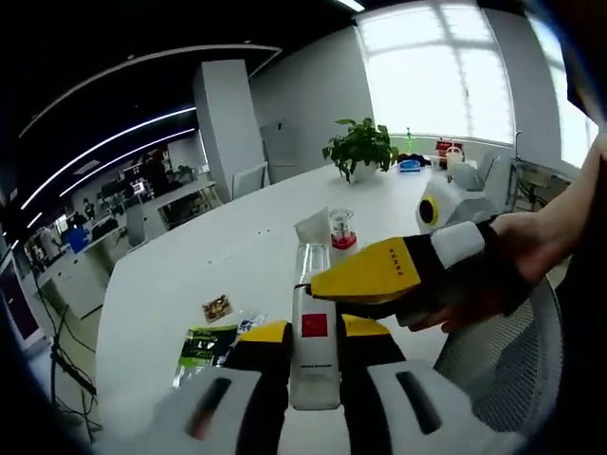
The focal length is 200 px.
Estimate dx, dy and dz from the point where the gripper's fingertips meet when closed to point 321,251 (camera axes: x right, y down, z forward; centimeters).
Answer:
(1.3, -3.2, 2.1)

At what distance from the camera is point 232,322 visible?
1.124 ft

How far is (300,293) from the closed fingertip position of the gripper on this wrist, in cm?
1.2

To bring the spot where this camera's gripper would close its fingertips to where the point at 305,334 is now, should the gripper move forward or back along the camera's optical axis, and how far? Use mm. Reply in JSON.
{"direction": "back", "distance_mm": 27}

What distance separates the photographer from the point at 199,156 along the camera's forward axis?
4.606 metres

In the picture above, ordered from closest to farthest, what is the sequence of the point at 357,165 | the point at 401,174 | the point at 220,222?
1. the point at 220,222
2. the point at 357,165
3. the point at 401,174

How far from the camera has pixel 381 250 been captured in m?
0.089

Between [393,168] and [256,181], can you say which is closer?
[393,168]

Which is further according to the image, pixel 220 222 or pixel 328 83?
pixel 328 83

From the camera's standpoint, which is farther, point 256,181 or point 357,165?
point 256,181

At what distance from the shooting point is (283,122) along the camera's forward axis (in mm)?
3200

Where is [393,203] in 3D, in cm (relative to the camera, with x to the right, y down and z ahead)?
(32.6, -8.8, 71.3)

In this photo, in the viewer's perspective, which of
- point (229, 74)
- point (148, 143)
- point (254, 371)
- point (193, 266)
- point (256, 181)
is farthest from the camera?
point (148, 143)

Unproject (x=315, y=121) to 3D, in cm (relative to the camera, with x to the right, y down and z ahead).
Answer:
(11.8, -160.9, 278.3)

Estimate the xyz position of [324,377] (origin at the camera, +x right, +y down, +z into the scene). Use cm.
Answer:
(0.9, 7.9, 8.2)

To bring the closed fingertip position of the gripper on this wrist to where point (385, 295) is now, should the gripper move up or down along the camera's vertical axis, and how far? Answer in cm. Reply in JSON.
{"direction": "up", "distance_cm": 2.0}

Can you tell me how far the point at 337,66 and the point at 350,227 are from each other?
9.371 ft

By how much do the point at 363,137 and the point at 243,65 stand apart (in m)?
2.901

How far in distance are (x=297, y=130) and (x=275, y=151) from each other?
743 millimetres

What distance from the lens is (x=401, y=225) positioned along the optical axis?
0.556 m

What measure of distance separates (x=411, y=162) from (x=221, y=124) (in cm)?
255.2

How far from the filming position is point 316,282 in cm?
9.1

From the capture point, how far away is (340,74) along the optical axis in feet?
6.995

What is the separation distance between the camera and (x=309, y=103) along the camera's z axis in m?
2.680

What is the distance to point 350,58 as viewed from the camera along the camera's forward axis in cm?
190.8

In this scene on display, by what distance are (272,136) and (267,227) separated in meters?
3.338

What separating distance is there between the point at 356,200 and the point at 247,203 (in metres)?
0.592
